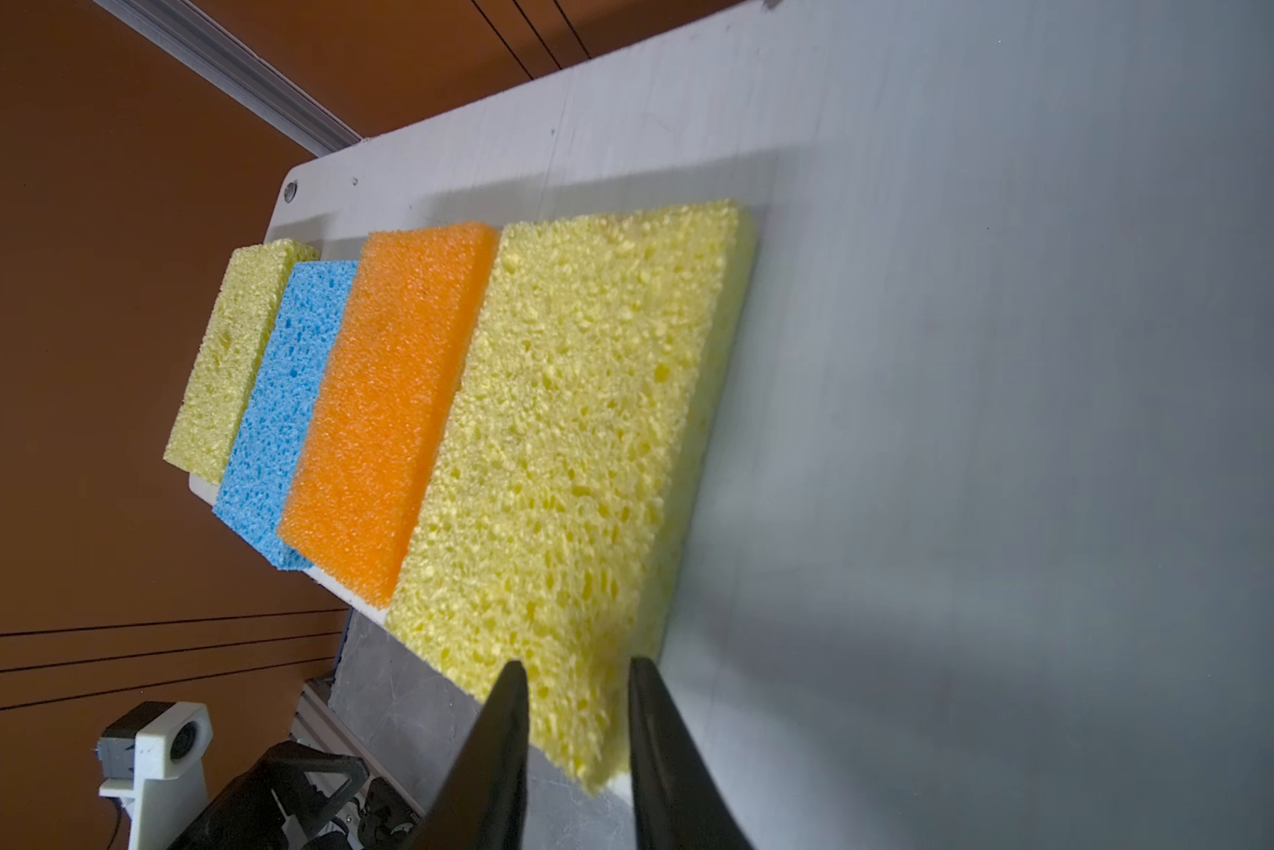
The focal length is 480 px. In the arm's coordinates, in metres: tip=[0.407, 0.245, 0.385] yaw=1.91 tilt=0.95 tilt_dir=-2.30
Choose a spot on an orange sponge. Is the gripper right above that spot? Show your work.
Orange sponge: pixel (397, 357)
Where the gripper would land: (594, 677)
Offset right in the picture ~ -0.072 m
Offset up in the picture ~ 0.085 m
Picture right, in the arm's axes = (cos(yaw), sin(yaw)) = (cos(1.91), sin(1.91)) = (-0.333, 0.943)
Picture up, in the arm's axes = (-sin(yaw), cos(yaw)) = (-0.943, -0.333)
Move = offset right * picture right + offset up * picture up = -0.072 * (-0.333, 0.943) + 0.085 * (-0.943, -0.333) = (-0.056, -0.096) m
Target = tip + move = (0.407, 0.245) + (-0.056, -0.096) = (0.351, 0.149) m
Length of the move = sqrt((-0.056)**2 + (-0.096)**2) = 0.111 m
Lined up (within 0.02 m)? 0.111 >= 0.02, so no
